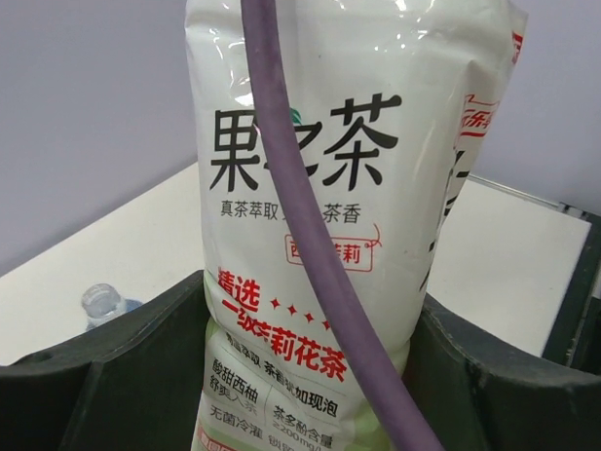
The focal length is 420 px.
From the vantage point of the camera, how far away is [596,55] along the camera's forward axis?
25.04 inches

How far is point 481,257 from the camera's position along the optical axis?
0.651 m

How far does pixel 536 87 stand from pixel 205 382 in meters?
0.791

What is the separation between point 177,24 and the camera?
0.731 m

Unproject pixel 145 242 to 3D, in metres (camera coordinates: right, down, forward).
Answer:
(-0.252, 0.027, 0.699)

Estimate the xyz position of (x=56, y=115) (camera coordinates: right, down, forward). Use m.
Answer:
(-0.358, -0.162, 0.633)

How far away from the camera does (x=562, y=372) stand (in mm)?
63

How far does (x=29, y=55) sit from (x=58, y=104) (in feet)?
0.245

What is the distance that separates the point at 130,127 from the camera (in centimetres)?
73.6

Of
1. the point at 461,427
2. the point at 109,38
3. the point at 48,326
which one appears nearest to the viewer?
the point at 461,427

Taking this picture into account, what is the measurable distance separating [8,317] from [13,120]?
270 millimetres

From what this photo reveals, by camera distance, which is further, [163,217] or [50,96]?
[163,217]

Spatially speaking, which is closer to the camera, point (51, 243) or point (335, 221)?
point (335, 221)

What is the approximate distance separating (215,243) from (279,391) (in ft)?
0.134

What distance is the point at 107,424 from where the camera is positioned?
0.242 feet

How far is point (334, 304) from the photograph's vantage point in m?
0.081

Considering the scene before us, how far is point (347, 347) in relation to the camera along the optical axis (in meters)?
0.081

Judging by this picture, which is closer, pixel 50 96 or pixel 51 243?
pixel 50 96

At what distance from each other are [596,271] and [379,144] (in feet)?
2.297

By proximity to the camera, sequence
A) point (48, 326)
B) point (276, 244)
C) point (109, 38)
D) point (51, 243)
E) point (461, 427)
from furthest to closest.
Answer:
point (51, 243) > point (109, 38) > point (48, 326) > point (276, 244) > point (461, 427)

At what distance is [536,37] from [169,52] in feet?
2.025

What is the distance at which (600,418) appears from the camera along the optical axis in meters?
0.041

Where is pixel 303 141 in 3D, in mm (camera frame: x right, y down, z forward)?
(1, -18, 90)
